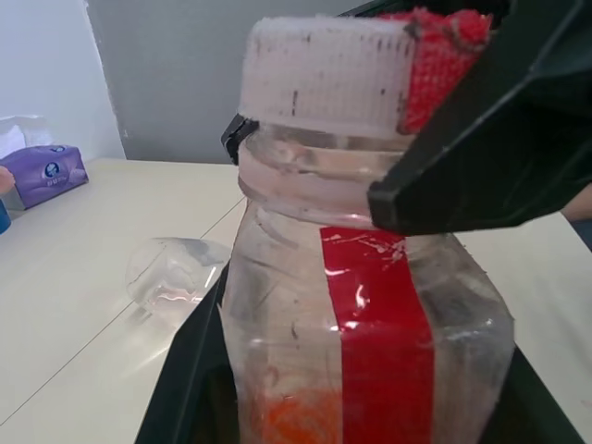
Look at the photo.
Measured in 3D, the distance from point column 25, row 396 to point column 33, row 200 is 37.1 cm.
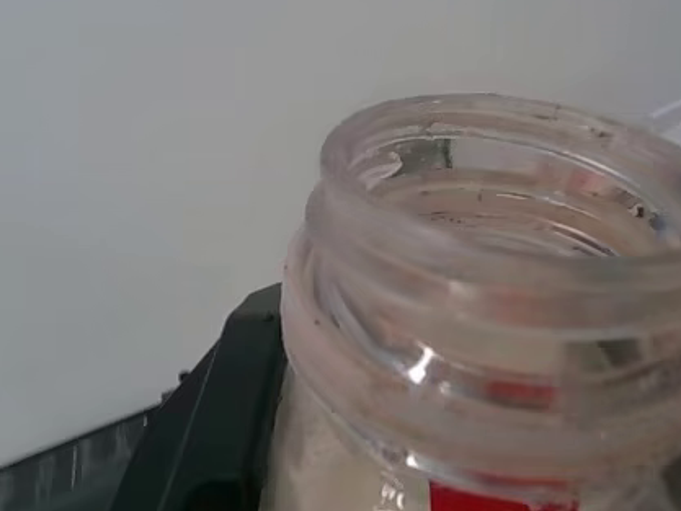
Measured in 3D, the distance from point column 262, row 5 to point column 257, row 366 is 47.9 cm.
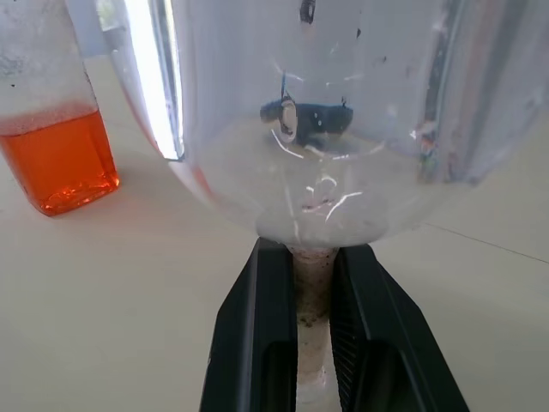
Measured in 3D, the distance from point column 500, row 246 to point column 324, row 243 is 14.6 cm.
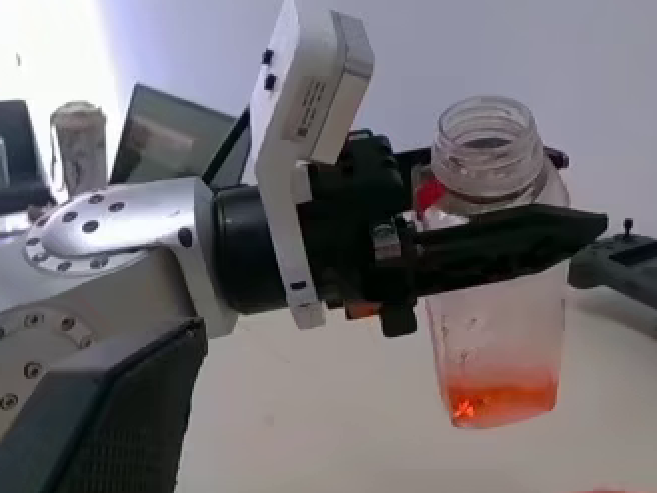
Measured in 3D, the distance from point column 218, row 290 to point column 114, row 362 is 20.4 cm.
